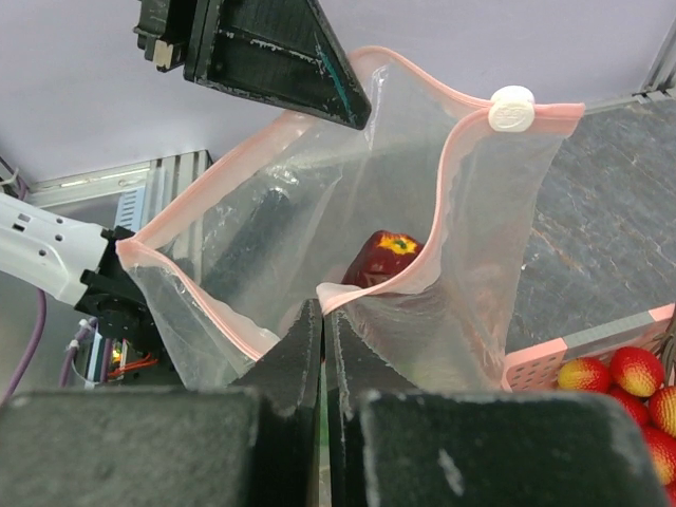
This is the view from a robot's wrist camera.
distance camera pixel [23, 27]
Answer in millimetres.
The camera is separated from pixel [23, 27] by 527 millimetres.
How far from the camera would you say pixel [639, 61] is? Answer in millimetres.
Measured from the camera, pixel [639, 61] is 701 millimetres away.
distance from camera to pixel [555, 233]? Answer in millimetres.
In this image, the depth of pixel [555, 233] is roughly 549 millimetres.
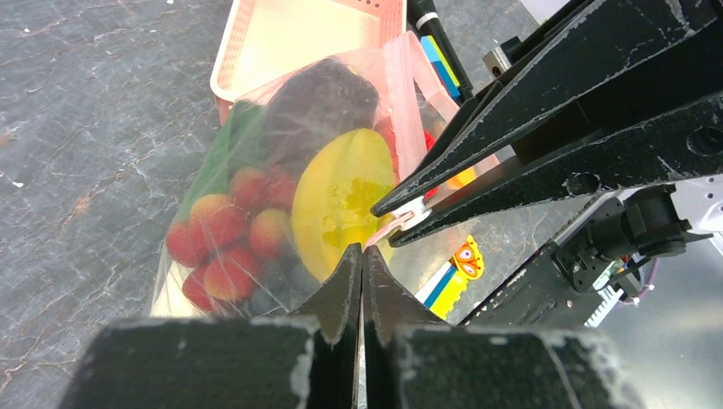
distance camera pixel [580, 179]
Answer in millimetres.
The camera is separated from pixel [580, 179] by 121 millimetres.
How far from the camera would you say pixel [465, 197] is? Answer in millimetres.
Measured from the camera, pixel [465, 197] is 142 millimetres away.
distance from camera to pixel [685, 171]? Answer in millimetres.
In this image, the depth of pixel [685, 171] is roughly 101 millimetres.
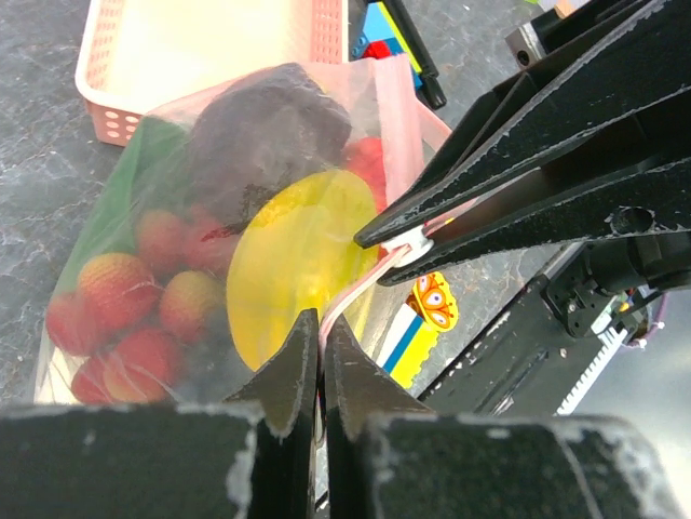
distance camera pixel [623, 190]
Answer in millimetres.
The camera is separated from pixel [623, 190] by 121 millimetres.
How far from the camera would you say pixel [2, 47] is? Answer in millimetres.
Measured from the camera, pixel [2, 47] is 385 millimetres away.
distance from camera to pixel [57, 172]? Answer in millimetres.
In this image, the depth of pixel [57, 172] is roughly 374 millimetres.
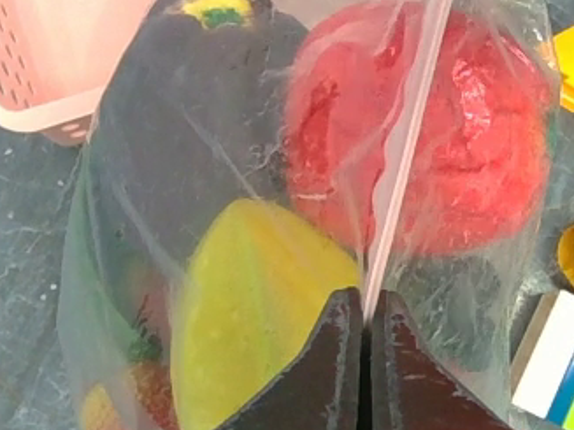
distance camera pixel [250, 60]
Answer in millimetres.
The camera is separated from pixel [250, 60] by 189 millimetres.
How far from the camera would you say pixel [4, 399] is? Answer in millimetres.
Measured from the camera, pixel [4, 399] is 408 millimetres away.
distance from camera to pixel [499, 193]? Answer in millimetres.
In this image, the depth of pixel [499, 193] is roughly 168 millimetres.
